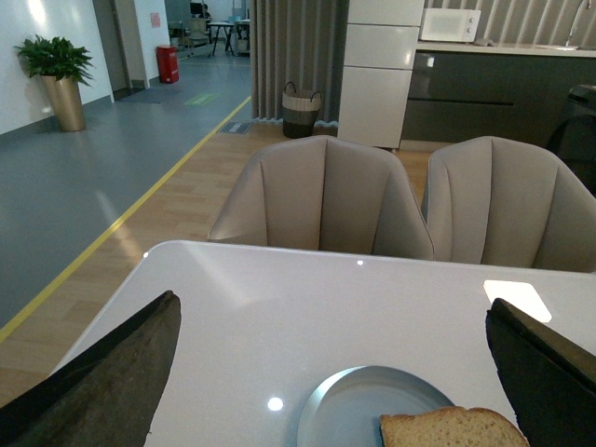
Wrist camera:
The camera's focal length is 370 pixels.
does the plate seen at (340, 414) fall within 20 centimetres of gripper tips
Nope.
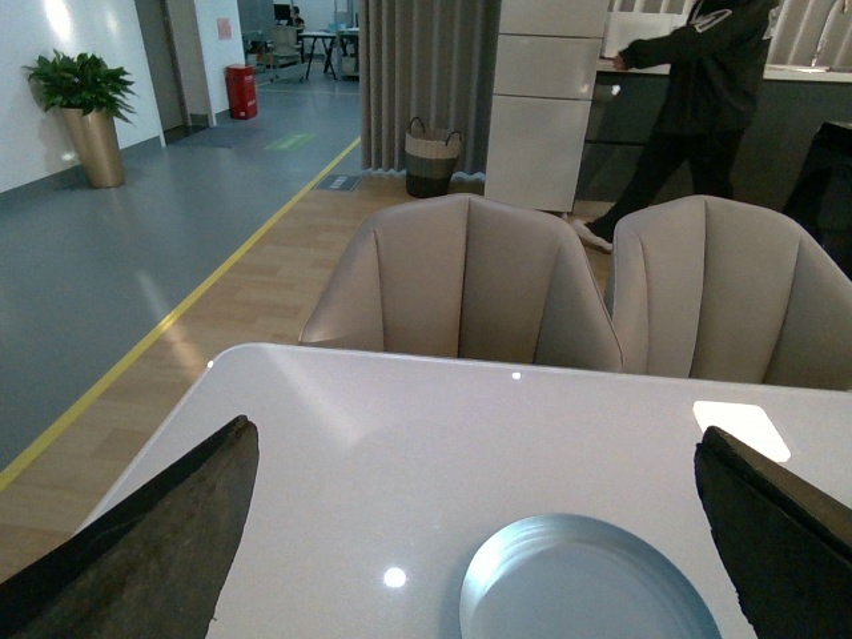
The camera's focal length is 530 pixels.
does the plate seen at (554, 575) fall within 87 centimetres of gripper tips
Yep.
